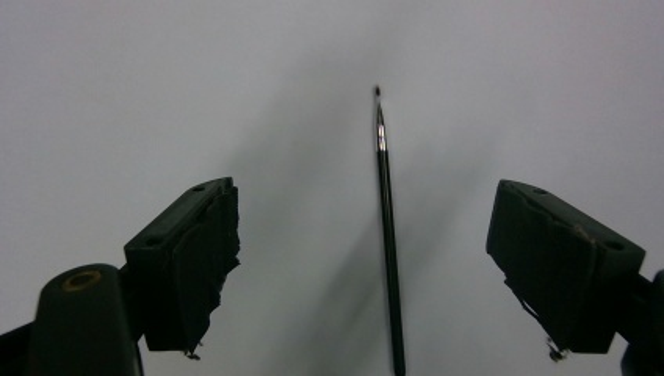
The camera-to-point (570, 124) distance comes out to 169 mm.
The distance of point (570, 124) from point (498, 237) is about 116 mm.
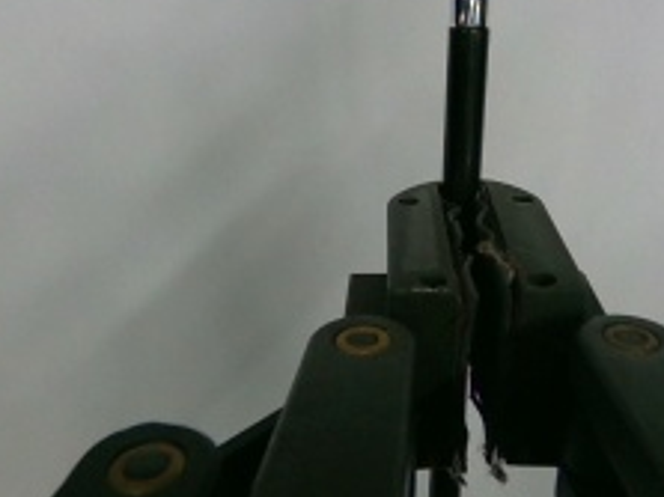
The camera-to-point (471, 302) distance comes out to 86 mm.
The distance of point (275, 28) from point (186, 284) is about 78 mm.
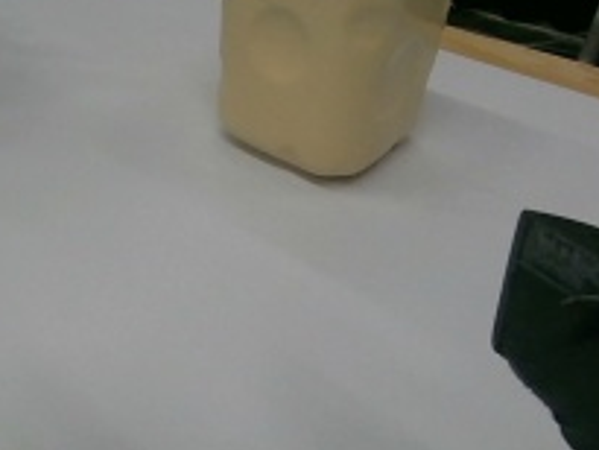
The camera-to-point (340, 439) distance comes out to 201 mm.
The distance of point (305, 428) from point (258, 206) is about 113 mm.
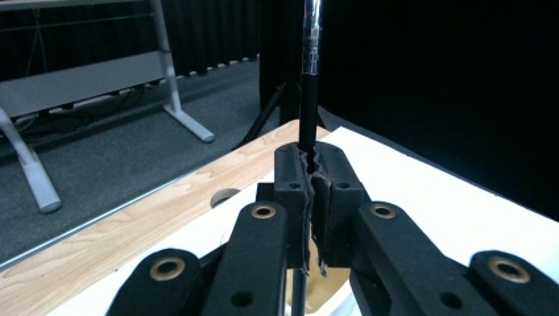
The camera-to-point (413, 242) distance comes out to 62 mm.
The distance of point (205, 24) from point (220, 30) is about 156 mm.
